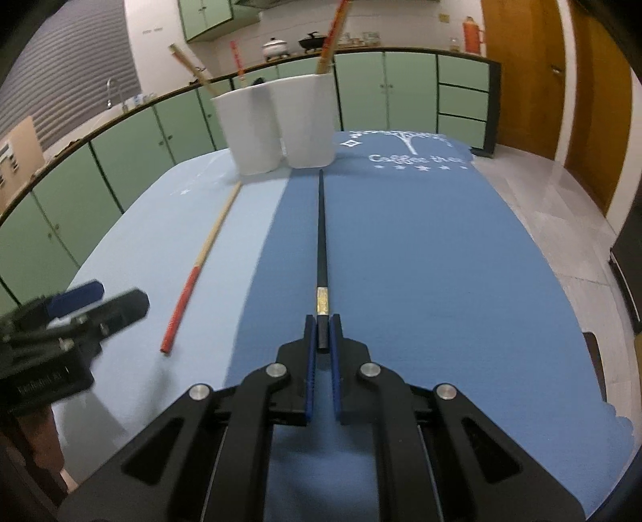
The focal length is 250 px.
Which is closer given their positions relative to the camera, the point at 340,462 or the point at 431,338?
the point at 340,462

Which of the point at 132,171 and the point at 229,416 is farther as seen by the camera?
the point at 132,171

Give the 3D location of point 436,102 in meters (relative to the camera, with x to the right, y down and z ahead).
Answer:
(0.798, -1.112, 1.308)

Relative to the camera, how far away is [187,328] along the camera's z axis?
151mm

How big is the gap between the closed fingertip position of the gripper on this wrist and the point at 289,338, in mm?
24

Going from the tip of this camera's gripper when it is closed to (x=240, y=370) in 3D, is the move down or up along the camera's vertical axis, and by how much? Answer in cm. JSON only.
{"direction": "down", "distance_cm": 2.5}

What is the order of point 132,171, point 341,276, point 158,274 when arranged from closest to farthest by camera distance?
1. point 341,276
2. point 158,274
3. point 132,171

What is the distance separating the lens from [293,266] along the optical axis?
0.595ft

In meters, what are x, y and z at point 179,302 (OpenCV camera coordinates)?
(-0.108, 0.030, 0.163)

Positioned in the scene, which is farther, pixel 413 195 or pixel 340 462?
pixel 413 195

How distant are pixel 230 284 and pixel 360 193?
0.500ft

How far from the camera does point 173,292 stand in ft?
0.58

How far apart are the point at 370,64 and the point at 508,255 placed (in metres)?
1.76

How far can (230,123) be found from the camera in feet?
0.85

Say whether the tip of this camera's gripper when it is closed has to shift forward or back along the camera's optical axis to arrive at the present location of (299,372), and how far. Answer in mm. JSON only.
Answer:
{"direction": "back", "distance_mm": 51}

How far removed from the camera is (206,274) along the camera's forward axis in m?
0.19

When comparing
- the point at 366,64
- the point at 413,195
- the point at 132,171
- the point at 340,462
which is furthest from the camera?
the point at 366,64

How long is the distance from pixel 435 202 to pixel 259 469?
241 mm

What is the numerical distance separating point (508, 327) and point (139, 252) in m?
0.35

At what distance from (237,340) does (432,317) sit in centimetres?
12.0

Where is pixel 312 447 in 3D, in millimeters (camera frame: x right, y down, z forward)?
(-5, 88, 93)

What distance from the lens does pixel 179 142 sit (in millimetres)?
1343

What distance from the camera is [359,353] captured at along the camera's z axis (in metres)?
0.09

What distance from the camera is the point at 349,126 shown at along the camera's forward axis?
1692 mm

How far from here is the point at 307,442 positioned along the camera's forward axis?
0.10 meters

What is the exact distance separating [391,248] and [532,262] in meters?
0.13

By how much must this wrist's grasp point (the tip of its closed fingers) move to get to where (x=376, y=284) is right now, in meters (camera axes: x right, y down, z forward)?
(0.035, -0.022, 0.030)
